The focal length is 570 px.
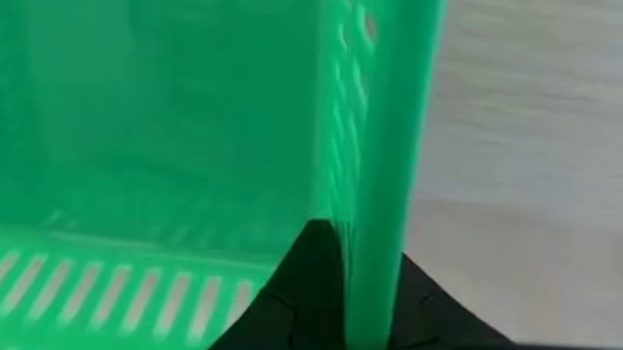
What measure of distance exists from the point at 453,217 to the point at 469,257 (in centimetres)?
1.8

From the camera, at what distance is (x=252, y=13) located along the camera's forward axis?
14.7cm

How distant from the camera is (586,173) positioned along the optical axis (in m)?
0.183

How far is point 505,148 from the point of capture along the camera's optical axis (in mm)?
177

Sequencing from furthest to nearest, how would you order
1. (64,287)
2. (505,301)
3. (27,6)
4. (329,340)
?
(505,301) > (64,287) > (27,6) > (329,340)

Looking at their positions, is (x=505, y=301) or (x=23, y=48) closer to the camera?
(x=23, y=48)

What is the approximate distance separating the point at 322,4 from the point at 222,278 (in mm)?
91

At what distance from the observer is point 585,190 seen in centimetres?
18.6

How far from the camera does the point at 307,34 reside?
0.149m

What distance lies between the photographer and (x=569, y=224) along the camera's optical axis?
0.632 feet

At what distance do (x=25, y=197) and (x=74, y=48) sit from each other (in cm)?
5.7

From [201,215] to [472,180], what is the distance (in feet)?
0.283

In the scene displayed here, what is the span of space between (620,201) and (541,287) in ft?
0.131

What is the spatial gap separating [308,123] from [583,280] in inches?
4.53

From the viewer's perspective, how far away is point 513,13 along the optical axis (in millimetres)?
156

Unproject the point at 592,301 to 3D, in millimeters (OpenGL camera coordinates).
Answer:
(98, -44, -210)

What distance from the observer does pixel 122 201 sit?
180mm

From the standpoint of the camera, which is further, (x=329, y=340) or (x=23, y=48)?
(x=23, y=48)

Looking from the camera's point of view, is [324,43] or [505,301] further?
[505,301]

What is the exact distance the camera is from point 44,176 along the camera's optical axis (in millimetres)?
175

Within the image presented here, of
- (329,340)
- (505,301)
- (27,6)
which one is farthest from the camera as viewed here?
(505,301)

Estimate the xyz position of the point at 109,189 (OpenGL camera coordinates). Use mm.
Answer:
(-64, -4, -178)

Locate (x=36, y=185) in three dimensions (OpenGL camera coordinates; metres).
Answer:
(-0.088, -0.003, -0.177)
